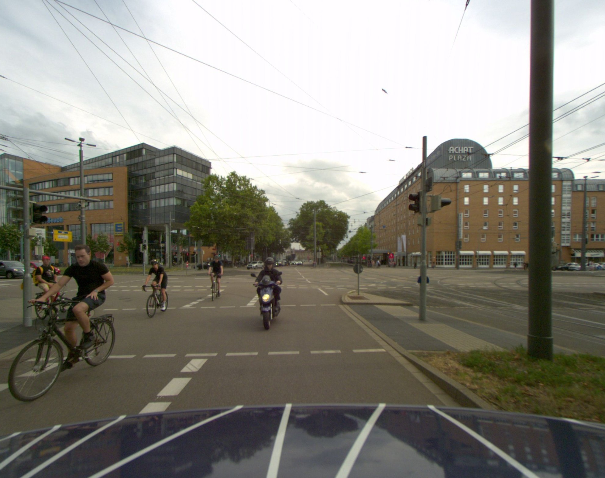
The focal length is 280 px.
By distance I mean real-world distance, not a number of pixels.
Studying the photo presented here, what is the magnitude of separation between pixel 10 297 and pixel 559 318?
904 inches

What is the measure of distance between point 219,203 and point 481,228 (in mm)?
58552

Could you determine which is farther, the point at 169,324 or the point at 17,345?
the point at 169,324

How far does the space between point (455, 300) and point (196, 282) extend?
55.2 ft

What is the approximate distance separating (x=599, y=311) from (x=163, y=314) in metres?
14.4

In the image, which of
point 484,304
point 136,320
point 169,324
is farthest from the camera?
point 484,304

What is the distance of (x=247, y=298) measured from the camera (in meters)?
12.4

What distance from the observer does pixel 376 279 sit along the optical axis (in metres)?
24.4

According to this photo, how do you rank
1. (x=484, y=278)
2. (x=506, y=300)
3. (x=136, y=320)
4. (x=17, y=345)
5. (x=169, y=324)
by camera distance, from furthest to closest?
(x=484, y=278)
(x=506, y=300)
(x=136, y=320)
(x=169, y=324)
(x=17, y=345)

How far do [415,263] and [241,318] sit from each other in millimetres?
61228

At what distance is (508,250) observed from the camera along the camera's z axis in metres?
64.7

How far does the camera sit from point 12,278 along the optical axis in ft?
73.8

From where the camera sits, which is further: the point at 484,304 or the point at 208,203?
the point at 208,203

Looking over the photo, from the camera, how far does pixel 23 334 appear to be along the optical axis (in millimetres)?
6235

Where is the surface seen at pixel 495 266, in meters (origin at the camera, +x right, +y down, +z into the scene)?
(43.31, 6.38, 64.56)

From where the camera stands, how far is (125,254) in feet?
203

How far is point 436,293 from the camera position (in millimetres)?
14108

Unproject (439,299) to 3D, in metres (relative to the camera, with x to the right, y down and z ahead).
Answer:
(5.89, 2.64, 12.07)

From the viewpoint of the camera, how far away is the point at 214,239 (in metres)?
54.8

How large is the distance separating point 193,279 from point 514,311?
870 inches

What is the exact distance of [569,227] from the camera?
6629 cm

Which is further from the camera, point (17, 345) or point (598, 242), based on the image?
point (598, 242)

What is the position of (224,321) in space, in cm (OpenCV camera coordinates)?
(-230, 238, 769)
